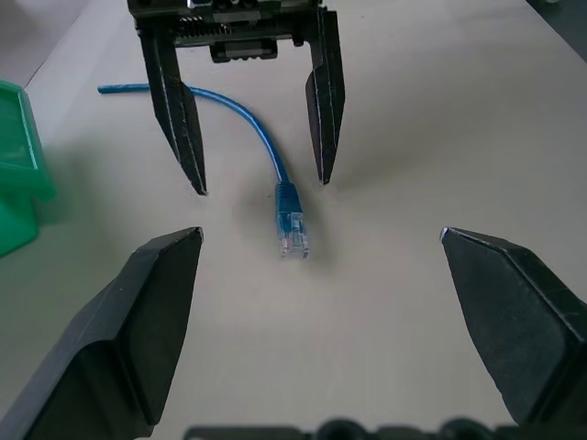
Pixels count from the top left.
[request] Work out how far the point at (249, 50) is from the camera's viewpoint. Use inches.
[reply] The point at (249, 50) sits about 6.3 in away.
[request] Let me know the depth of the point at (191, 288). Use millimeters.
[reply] Somewhere near 95 mm.
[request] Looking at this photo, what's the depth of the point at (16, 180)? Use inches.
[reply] Roughly 6.7 in.
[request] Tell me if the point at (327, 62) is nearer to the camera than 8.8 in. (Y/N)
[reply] Y.
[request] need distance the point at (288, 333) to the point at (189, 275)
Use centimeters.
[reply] Looks like 6.1 cm.
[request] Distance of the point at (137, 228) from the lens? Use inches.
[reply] Depth: 7.2 in.
